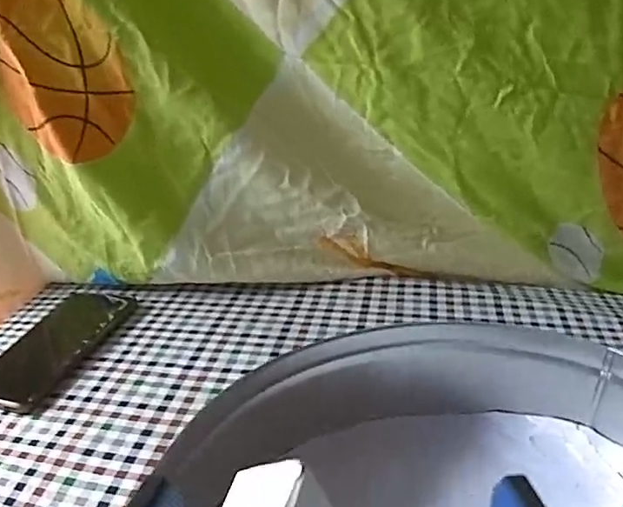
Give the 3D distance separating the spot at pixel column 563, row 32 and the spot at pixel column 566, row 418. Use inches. 11.3 inches.
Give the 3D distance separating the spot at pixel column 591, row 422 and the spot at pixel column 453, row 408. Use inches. 3.2 inches.
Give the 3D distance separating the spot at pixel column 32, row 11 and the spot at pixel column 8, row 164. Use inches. 5.6 inches.
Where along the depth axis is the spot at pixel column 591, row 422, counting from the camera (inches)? 10.0 inches.
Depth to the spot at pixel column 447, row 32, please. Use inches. 14.4 inches.
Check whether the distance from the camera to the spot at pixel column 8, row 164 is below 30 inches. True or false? True.
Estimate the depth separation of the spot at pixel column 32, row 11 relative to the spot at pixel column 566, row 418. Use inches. 4.2 inches.
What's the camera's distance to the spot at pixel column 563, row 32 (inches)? 14.0 inches.
